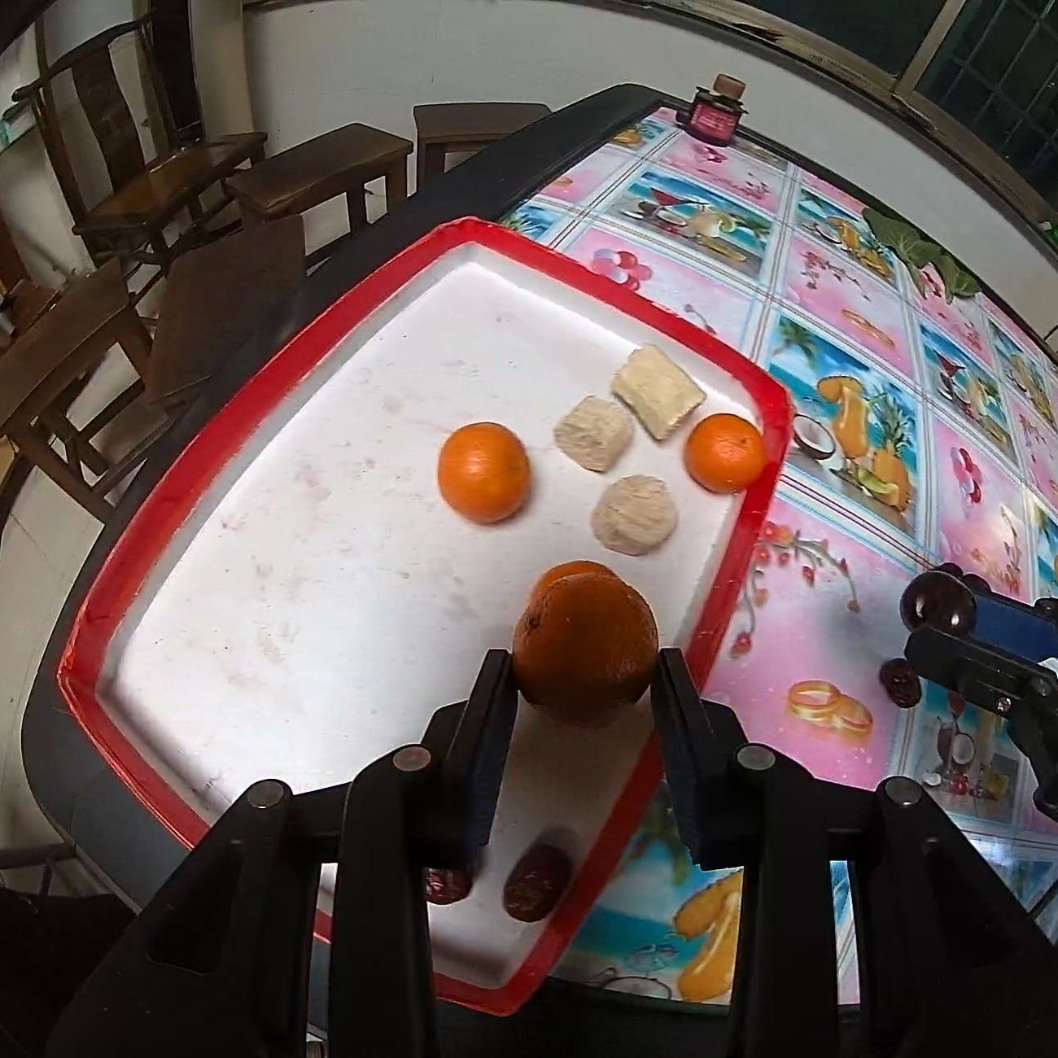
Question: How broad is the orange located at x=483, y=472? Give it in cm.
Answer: 3.3 cm

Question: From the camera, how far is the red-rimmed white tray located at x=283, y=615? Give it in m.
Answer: 0.162 m

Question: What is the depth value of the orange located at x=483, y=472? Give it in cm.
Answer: 16.9 cm

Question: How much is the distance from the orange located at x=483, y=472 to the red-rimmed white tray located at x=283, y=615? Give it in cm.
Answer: 9.3 cm

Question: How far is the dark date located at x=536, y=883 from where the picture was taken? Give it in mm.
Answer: 135 mm

